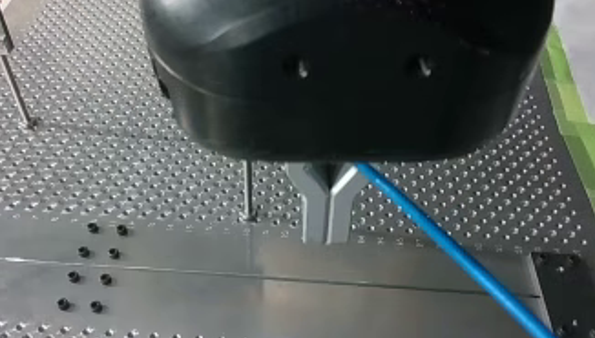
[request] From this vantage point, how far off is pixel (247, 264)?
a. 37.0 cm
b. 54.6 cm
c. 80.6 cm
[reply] b. 54.6 cm
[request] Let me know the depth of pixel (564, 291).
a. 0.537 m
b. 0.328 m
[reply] a. 0.537 m
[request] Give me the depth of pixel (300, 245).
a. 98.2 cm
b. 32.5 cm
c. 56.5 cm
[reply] c. 56.5 cm
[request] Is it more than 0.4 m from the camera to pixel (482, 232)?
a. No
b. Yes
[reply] b. Yes
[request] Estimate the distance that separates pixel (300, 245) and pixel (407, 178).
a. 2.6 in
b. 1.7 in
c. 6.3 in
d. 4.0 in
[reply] c. 6.3 in
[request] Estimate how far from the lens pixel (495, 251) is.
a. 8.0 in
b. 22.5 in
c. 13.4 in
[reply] b. 22.5 in
